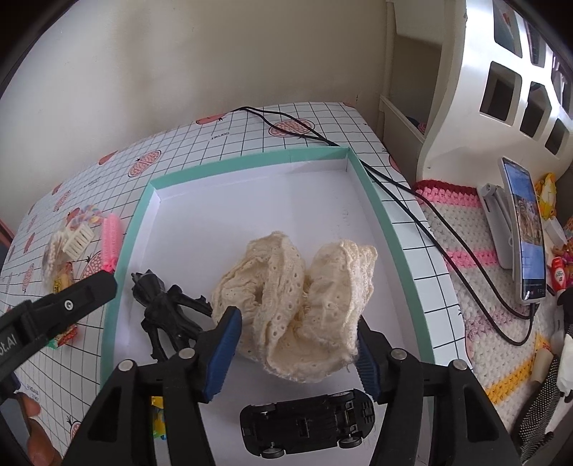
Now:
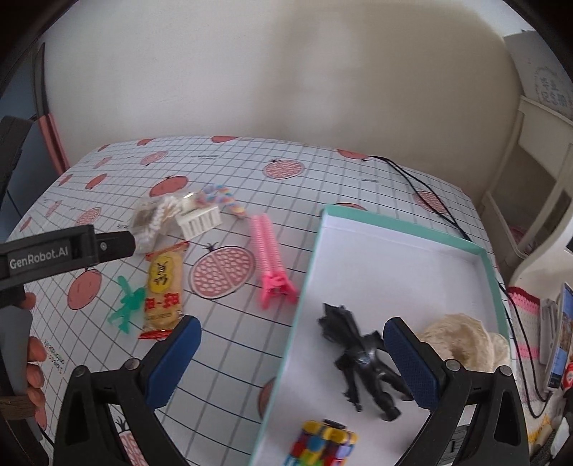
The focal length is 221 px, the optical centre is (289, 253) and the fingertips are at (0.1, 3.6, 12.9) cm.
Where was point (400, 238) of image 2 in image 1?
[238, 177]
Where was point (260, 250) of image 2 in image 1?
[103, 247]
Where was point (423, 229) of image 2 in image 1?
[260, 156]
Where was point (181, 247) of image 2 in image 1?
[68, 268]
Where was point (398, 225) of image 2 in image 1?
[230, 165]
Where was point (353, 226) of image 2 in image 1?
[185, 188]
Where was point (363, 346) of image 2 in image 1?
[157, 303]
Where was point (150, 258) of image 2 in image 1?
[54, 285]
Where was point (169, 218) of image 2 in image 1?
[60, 249]
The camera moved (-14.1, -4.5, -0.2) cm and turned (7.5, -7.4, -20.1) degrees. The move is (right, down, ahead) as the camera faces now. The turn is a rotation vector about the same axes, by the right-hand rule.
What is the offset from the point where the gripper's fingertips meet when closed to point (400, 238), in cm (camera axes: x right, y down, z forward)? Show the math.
In image 1: (238, 177)
Lens distortion: too large to triangulate
Depth ~ 24.3 cm
Right of the camera ~ 13.4 cm
Down from the camera ~ -1.8 cm
Offset = (right, down, depth) - fingertips = (13.4, -1.8, 24.3) - (0.1, 3.6, 12.9) = (13.3, -5.4, 11.4) cm
Would the fingertips close on that exact spot? no
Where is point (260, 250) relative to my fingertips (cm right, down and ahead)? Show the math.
In image 1: (103, 247)
Lens distortion: too large to triangulate
Depth ~ 20.8 cm
Right of the camera = (x - centre x) * depth / focal length = (260 - 289) * 20.8 / 221 = -2.7 cm
Down from the camera = (y - centre y) * depth / focal length = (250 - 253) * 20.8 / 221 = -0.3 cm
Offset = (right, down, depth) - fingertips = (-2.7, -0.3, 20.8) - (0.1, 3.6, 12.9) = (-2.8, -3.9, 7.9) cm
Would the fingertips close on that exact spot? no
